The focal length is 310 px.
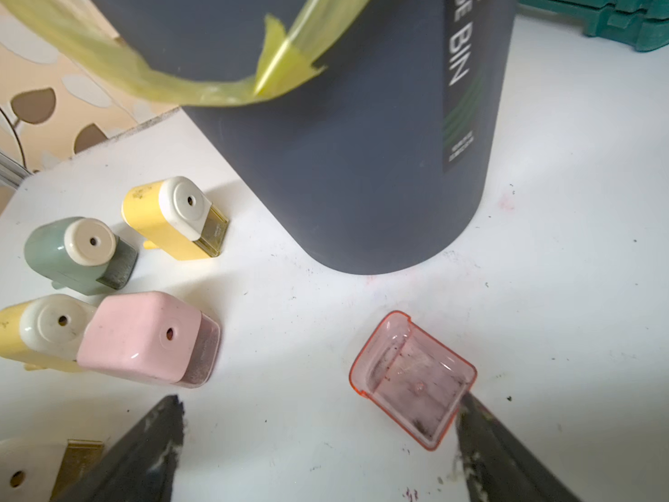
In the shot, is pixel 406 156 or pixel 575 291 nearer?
pixel 406 156

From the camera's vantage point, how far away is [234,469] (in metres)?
0.221

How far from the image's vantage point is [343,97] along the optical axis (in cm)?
12.2

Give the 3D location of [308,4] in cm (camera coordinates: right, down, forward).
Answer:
(-0.7, -6.4, 8.3)

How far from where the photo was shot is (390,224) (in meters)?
0.202

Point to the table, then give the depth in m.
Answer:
(583,235), 0.225 m

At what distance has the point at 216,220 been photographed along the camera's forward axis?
1.073 ft

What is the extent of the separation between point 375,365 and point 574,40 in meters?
0.364

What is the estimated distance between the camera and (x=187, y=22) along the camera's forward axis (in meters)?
0.098

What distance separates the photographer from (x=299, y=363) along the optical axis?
9.64 inches

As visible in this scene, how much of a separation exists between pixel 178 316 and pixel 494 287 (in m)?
0.237

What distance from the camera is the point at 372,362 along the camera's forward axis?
0.226 m

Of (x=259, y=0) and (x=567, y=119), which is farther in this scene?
(x=567, y=119)

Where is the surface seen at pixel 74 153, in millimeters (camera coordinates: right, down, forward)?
(-545, -190, 605)

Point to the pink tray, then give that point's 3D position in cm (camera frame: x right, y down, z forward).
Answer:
[411, 379], at (5.2, 8.1, 21.4)

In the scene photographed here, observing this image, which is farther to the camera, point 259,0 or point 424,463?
point 424,463

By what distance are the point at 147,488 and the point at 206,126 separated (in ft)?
0.451

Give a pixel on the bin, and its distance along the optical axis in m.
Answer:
[347, 164], 0.156 m

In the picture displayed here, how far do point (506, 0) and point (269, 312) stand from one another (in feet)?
0.814

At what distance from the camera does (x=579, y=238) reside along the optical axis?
0.224 meters
